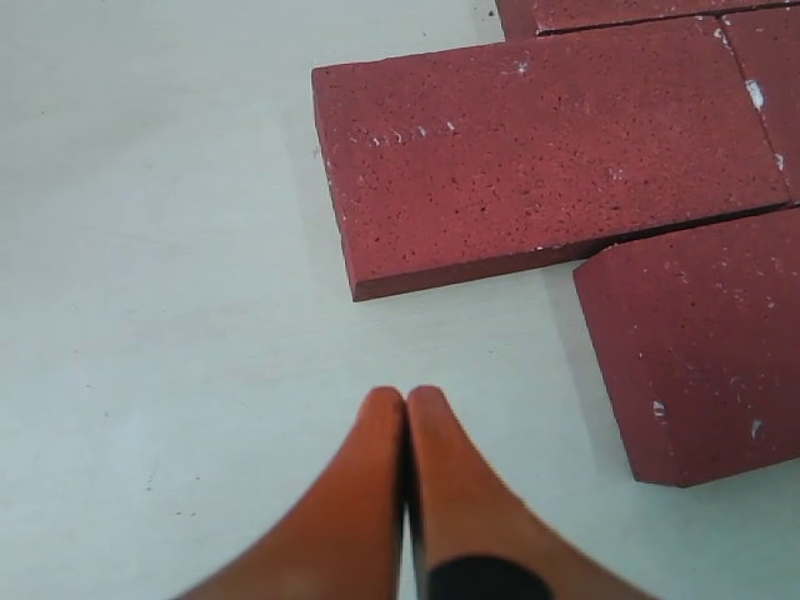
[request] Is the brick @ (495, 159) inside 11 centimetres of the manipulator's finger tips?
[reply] no
